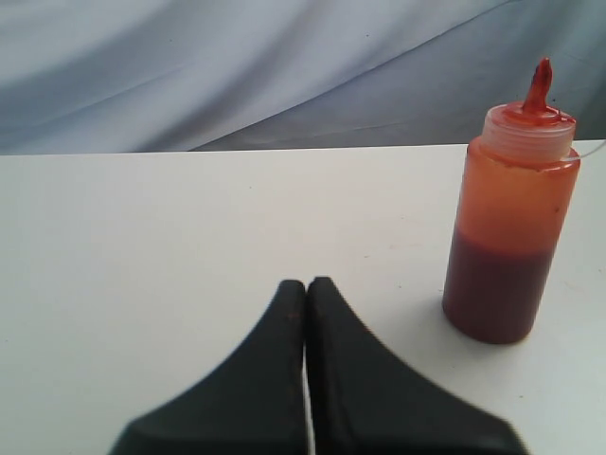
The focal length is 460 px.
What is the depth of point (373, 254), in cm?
46.7
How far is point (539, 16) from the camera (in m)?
1.082
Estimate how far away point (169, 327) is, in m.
0.389
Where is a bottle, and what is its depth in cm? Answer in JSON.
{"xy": [523, 165], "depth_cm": 29.3}
